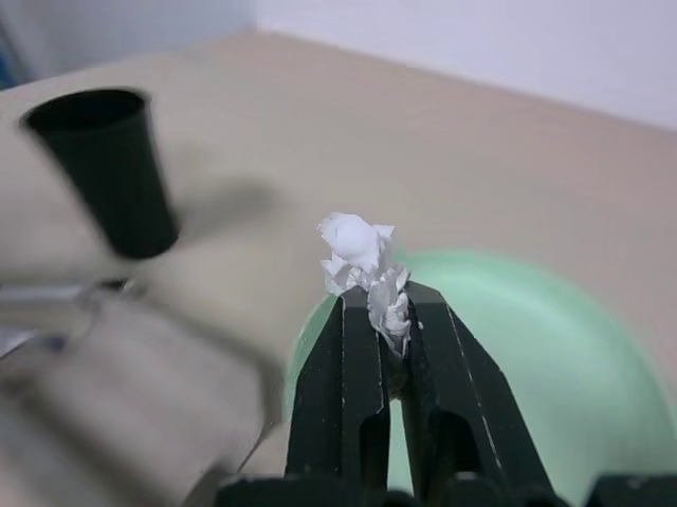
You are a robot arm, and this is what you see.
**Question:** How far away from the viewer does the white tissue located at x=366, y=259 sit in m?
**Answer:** 0.089

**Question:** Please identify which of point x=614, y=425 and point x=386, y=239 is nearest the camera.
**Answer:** point x=386, y=239

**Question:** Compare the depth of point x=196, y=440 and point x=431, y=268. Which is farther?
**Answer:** point x=431, y=268

